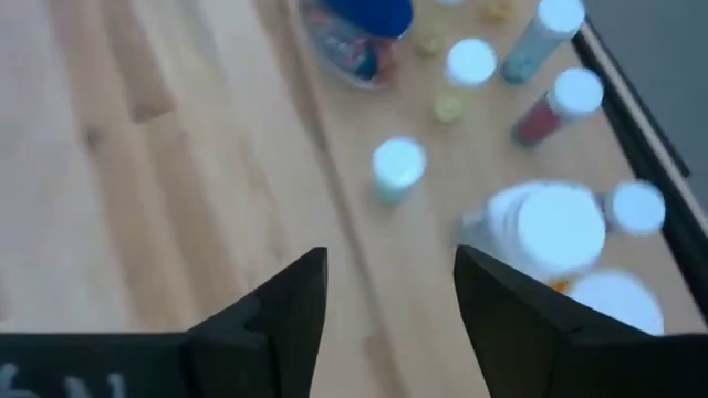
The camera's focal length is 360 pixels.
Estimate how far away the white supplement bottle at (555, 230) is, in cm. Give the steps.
True size ~ 5.5 cm
Edge pixels: (490, 199), (600, 252)
Size in pixels = sqrt((600 - 490)**2 + (252 - 199)**2) = 122 px
Depth = focal length * true size / size in pixels = 360 * 5.5 / 122 = 16.2 cm
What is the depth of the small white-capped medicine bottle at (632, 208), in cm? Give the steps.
True size ~ 3.1 cm
Edge pixels: (632, 181), (632, 234)
Size in pixels = 234 - 181 = 53 px
Depth = focal length * true size / size in pixels = 360 * 3.1 / 53 = 21.1 cm
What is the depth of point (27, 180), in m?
0.289
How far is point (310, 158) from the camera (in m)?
0.295
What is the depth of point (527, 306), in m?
0.066
